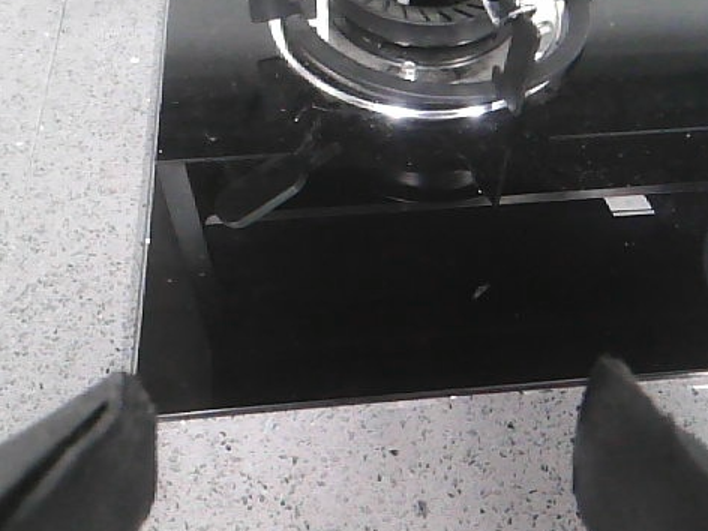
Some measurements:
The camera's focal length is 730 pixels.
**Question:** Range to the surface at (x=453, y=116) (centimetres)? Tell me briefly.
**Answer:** Looks like 37.6 cm.

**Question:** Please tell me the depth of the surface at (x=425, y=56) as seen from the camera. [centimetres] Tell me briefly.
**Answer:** Close to 38.3 cm.

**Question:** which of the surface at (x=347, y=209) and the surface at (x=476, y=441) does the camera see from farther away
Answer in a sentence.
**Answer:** The surface at (x=347, y=209) is deeper.

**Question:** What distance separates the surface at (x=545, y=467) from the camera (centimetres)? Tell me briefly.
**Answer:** Maybe 27.6 cm.

